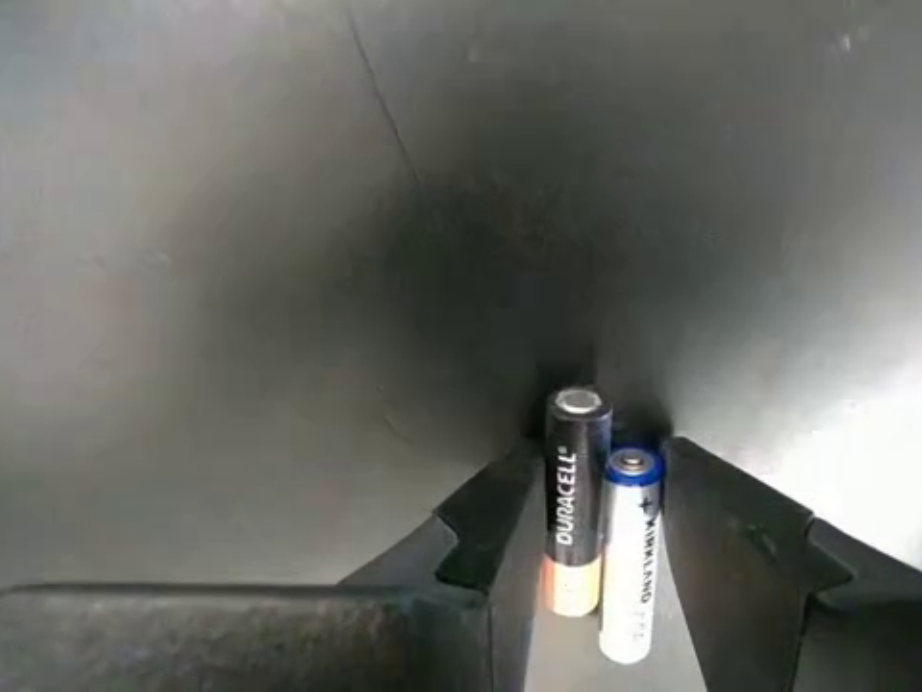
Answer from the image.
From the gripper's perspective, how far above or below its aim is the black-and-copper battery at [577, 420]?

up 14mm

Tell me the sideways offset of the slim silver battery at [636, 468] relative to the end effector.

right 5mm

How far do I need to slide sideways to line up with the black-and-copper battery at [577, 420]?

left 5mm

